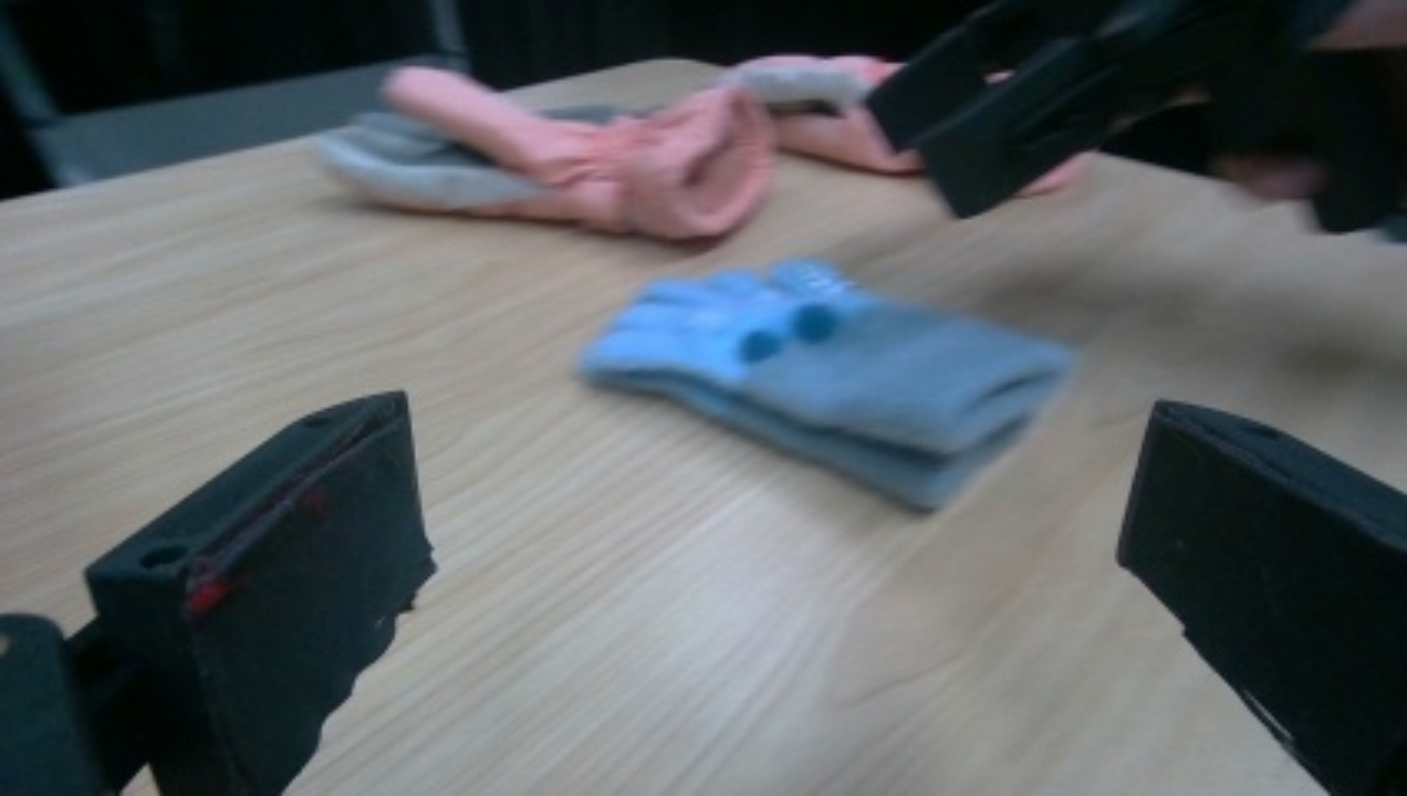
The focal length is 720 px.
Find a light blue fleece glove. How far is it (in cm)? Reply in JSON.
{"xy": [881, 386], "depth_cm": 19.4}
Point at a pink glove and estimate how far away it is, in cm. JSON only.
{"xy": [662, 174], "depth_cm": 28.2}
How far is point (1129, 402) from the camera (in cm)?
22.2
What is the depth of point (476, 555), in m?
0.176
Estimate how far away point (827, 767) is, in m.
0.134
